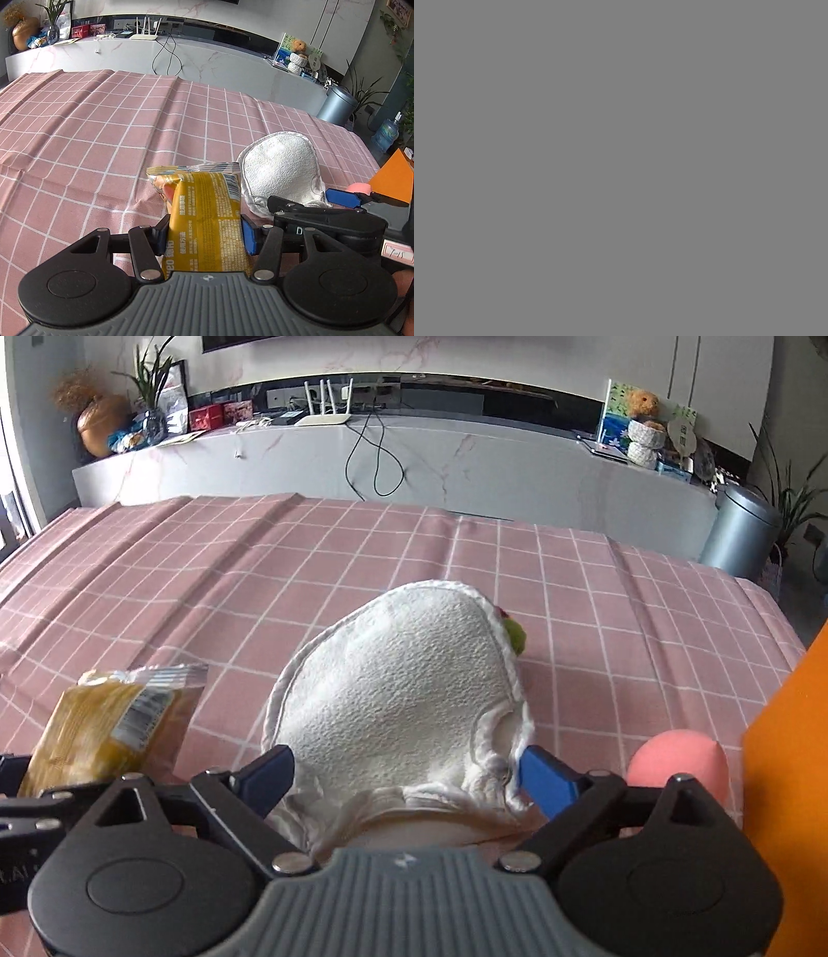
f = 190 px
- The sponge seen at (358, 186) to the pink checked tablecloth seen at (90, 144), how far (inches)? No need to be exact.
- ~15 inches
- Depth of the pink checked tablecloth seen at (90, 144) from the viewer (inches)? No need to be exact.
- ~8 inches
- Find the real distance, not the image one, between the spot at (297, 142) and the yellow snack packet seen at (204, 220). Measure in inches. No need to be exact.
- ~7 inches
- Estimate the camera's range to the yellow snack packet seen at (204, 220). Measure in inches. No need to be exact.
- ~5 inches
